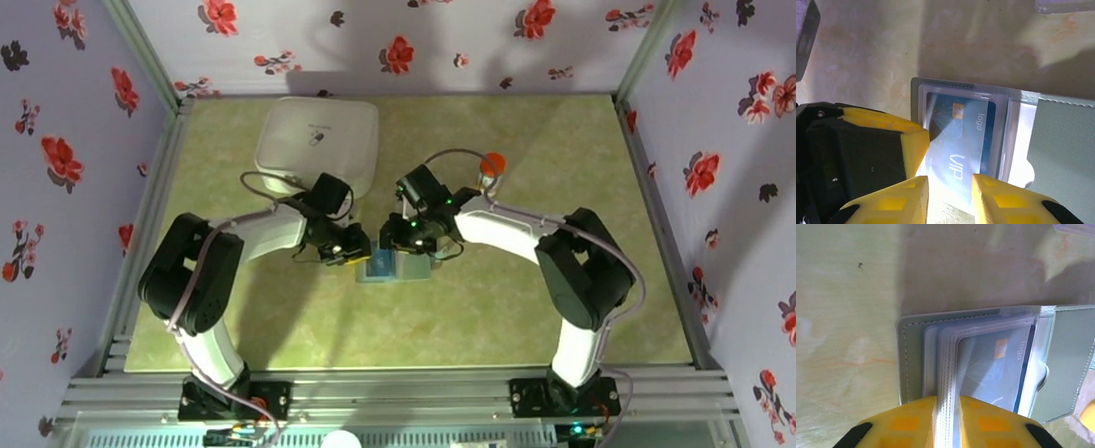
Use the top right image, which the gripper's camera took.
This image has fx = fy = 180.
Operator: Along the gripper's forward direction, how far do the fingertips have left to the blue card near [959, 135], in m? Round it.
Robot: 0.05 metres in the pointing direction.
